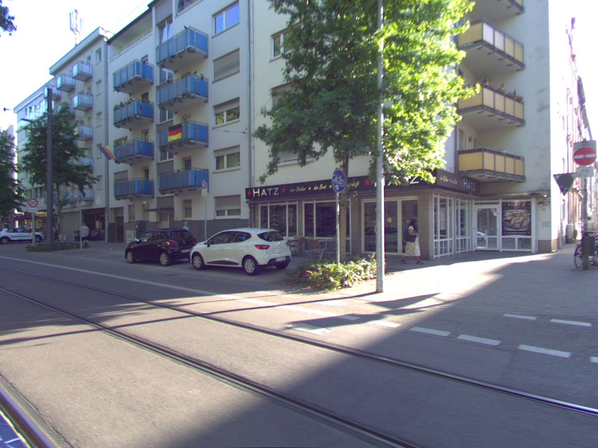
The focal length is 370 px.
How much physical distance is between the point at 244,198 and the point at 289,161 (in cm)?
354

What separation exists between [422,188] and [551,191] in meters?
8.17

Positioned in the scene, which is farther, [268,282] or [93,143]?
[93,143]

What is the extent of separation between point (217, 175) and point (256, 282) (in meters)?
12.9

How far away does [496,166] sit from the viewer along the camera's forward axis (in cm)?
1723

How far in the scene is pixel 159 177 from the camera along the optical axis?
78.9 feet

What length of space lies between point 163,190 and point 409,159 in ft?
57.4

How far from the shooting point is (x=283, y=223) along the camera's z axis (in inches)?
854

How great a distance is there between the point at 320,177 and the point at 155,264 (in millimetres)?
8255

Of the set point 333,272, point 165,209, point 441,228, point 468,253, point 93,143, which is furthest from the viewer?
point 93,143

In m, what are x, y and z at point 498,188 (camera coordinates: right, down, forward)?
(10.24, -1.78, 19.86)

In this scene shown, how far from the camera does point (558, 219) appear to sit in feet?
67.1

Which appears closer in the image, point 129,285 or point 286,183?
point 129,285

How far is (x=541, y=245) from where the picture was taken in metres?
18.7

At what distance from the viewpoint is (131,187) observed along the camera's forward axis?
26.3 metres

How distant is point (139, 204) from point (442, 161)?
23.6 m

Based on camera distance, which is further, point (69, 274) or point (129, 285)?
point (69, 274)

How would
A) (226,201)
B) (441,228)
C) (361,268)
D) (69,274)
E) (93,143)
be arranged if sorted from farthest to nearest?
(93,143) → (226,201) → (441,228) → (69,274) → (361,268)

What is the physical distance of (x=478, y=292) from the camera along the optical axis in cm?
887

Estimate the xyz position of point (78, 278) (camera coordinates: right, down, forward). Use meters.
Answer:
(-7.21, 1.72, 11.76)

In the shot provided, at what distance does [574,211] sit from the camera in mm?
32199

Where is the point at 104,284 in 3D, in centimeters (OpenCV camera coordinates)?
(-552, 167, 1026)

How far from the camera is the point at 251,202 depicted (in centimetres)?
2056
